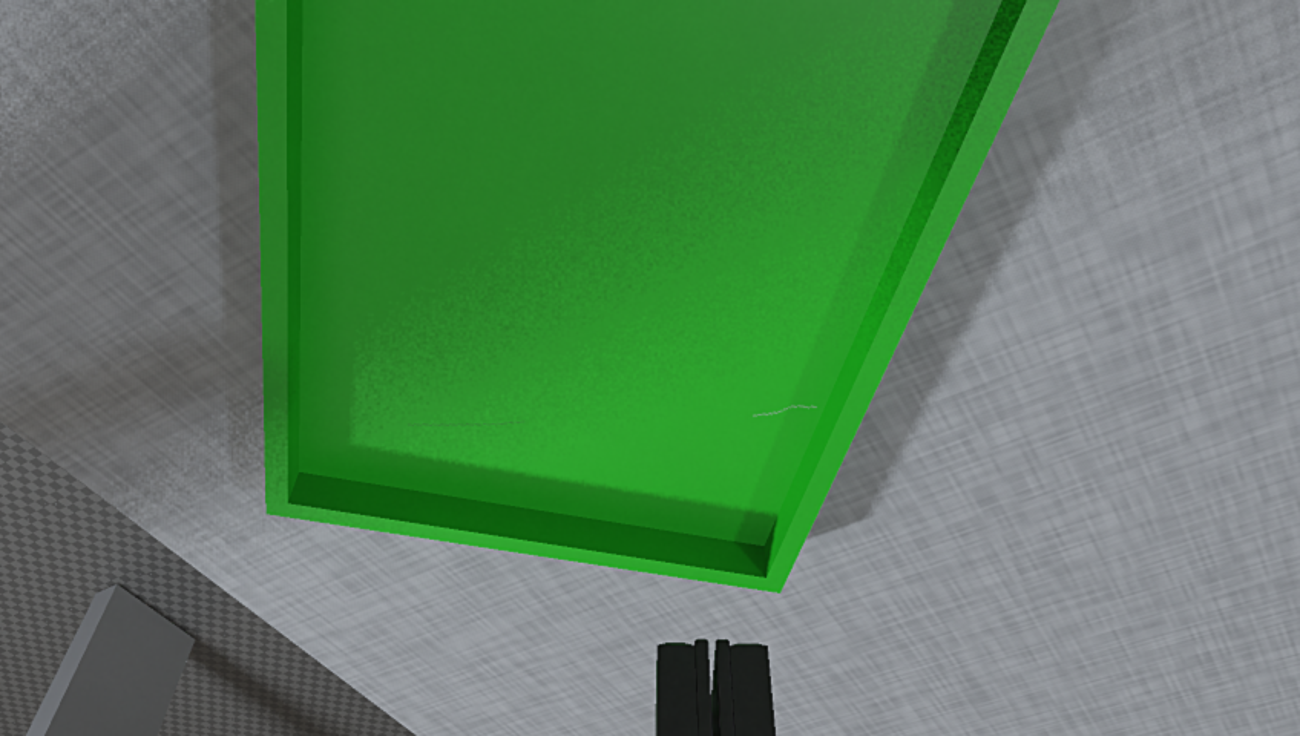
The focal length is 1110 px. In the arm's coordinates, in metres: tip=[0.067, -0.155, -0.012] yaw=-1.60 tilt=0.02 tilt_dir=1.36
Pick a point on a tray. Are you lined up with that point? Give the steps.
Tray: at (604, 258)
Going straight down, the gripper lands at: (700, 220)
Error right in the picture: about -0.015 m
Error up in the picture: about -0.007 m
Picture right, in the arm's axes = (cos(yaw), sin(yaw)) = (cos(-1.60), sin(-1.60)) = (-0.029, -1.000)
Picture up, in the arm's axes = (-sin(yaw), cos(yaw)) = (1.000, -0.029)
Move = error right * picture right + error up * picture up = -0.015 * (-0.029, -1.000) + (-0.007) * (1.000, -0.029) = (-0.007, 0.015) m
Goal = tip + move = (0.067, -0.155) + (-0.007, 0.015) = (0.060, -0.140) m
Length of the move = sqrt((-0.007)^2 + 0.015^2) = 0.017 m
Lined up (within 0.02 m)? 0.017 < 0.02, so yes
